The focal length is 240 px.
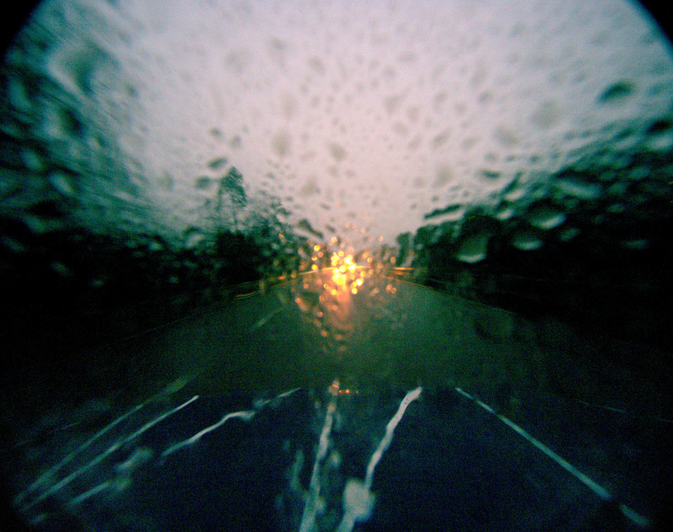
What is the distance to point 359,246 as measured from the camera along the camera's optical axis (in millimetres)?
74159

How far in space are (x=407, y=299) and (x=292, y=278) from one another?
68.8 feet

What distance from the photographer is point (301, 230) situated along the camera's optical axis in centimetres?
7686

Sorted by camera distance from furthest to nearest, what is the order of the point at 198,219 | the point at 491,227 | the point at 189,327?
1. the point at 491,227
2. the point at 198,219
3. the point at 189,327

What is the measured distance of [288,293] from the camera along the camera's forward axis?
15.0 m

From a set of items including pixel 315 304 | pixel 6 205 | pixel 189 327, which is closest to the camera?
pixel 189 327

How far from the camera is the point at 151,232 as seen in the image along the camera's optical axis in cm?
1483

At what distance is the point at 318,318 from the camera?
7517 mm

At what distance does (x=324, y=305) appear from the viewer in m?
9.95

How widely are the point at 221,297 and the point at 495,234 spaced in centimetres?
4077

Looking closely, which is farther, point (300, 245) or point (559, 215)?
point (300, 245)

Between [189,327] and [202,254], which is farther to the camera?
[202,254]

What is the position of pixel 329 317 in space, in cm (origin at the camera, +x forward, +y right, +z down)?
(745, -26, 155)

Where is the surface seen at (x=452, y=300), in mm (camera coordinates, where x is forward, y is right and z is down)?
(10730, 5215, 1436)

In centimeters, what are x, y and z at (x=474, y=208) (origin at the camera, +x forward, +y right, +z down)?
(4410, 2547, -1125)

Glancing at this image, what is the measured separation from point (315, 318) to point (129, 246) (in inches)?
629

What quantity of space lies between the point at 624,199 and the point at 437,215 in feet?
119

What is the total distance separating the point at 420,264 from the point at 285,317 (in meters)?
68.5

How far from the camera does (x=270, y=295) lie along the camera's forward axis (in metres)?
14.9

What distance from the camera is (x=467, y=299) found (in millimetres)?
10376

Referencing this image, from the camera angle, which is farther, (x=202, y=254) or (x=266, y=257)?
(x=266, y=257)

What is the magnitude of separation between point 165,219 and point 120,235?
2.79m

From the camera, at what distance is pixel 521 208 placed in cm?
3508
